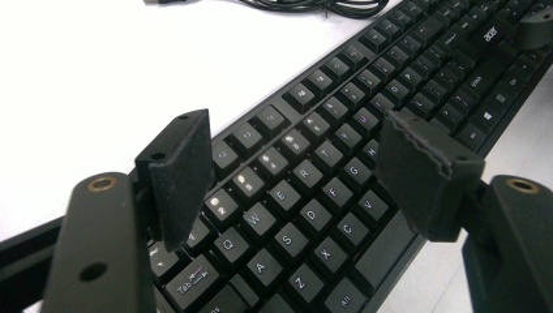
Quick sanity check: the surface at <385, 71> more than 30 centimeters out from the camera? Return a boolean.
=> False
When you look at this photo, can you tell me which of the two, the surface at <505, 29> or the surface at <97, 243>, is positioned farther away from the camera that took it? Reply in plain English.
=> In this photo, of the surface at <505, 29> and the surface at <97, 243>, the more distant one is the surface at <505, 29>.
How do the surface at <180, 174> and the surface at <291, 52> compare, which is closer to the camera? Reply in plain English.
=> Comparing the surface at <180, 174> with the surface at <291, 52>, the nearer to the camera is the surface at <180, 174>.
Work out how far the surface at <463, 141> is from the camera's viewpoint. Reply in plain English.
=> From where the picture was taken, the surface at <463, 141> is about 18.6 centimeters away.
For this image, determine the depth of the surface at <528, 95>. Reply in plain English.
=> In camera coordinates, the surface at <528, 95> has a depth of 21.8 centimeters.
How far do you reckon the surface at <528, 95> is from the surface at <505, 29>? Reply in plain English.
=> The segment joining the surface at <528, 95> and the surface at <505, 29> has a length of 7.4 centimeters.
